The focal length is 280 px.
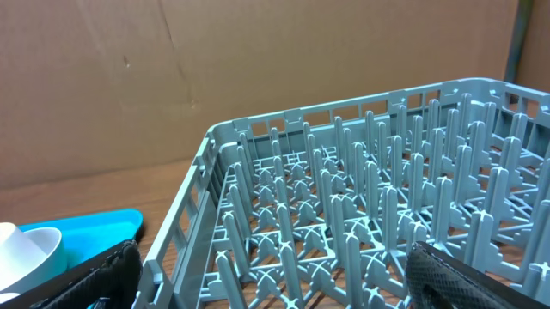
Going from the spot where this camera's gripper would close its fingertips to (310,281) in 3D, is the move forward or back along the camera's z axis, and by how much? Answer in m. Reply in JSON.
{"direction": "forward", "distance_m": 0.180}

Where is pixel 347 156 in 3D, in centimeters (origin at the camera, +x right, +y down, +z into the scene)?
(12.3, 0.5, 45.7)

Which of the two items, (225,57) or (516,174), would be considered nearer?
(516,174)

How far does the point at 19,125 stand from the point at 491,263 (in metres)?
0.849

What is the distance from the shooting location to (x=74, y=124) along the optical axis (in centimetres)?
60.4

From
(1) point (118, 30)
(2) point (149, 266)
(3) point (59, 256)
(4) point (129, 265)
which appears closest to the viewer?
(4) point (129, 265)

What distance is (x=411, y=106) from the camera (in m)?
0.507

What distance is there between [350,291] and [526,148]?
354 mm

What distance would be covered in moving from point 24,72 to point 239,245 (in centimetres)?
59.6

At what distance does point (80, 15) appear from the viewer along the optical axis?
0.508 m

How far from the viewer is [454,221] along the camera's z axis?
12.27 inches

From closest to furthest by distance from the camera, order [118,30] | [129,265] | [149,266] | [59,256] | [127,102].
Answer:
1. [129,265]
2. [149,266]
3. [59,256]
4. [118,30]
5. [127,102]

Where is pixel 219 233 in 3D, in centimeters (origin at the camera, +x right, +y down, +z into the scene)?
(-7.0, 10.7, 36.9)

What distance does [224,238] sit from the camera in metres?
0.352

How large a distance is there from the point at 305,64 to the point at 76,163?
1.873 ft

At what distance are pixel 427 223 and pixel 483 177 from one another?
13.0cm

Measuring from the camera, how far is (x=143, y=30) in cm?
52.2

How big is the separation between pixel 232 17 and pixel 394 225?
0.449 m

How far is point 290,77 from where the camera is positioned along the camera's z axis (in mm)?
568

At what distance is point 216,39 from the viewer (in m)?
0.533

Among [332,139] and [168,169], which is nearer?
[332,139]

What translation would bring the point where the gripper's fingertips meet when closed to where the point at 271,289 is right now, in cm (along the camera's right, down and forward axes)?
(-0.1, 9.9, 17.7)

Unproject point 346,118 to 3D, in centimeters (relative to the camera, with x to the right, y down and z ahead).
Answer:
(13.9, -6.5, 52.5)

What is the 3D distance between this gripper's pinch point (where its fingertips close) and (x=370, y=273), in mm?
214

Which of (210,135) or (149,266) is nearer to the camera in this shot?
(149,266)

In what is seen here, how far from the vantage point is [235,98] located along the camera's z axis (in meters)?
0.585

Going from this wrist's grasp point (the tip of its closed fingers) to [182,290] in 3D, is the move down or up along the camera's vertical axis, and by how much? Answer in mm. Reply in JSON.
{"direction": "down", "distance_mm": 89}
